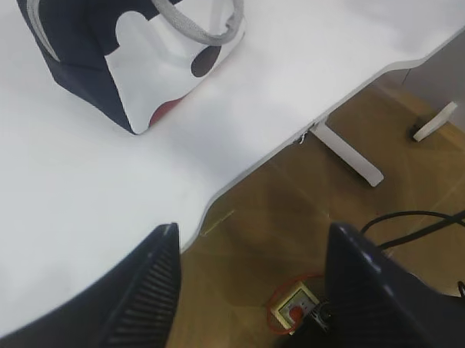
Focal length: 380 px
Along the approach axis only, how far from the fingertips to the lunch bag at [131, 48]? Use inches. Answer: 11.2
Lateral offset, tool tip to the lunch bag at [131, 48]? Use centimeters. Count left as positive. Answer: +11.7
